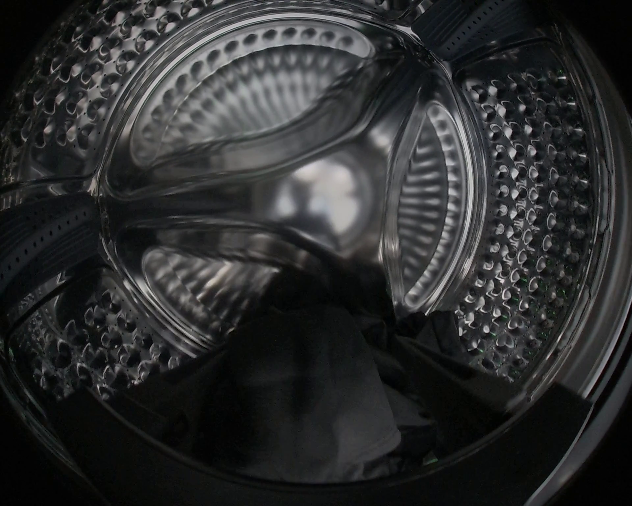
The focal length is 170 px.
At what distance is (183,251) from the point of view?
5.76 inches

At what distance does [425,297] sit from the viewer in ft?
0.713

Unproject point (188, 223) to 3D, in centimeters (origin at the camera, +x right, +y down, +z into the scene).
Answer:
(-11.8, -2.8, 13.6)

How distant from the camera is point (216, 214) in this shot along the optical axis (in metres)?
0.135

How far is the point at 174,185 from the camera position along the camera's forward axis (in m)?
0.123

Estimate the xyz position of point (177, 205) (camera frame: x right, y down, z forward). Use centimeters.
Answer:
(-12.7, -4.4, 12.9)

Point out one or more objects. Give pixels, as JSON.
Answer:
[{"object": "drum", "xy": [527, 197]}]

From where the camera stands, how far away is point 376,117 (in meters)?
0.122

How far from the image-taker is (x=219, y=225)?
0.458 feet

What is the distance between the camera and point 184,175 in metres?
0.120

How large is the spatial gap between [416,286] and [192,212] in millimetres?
278

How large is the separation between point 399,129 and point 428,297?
22.1cm

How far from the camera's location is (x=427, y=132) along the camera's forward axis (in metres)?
0.161
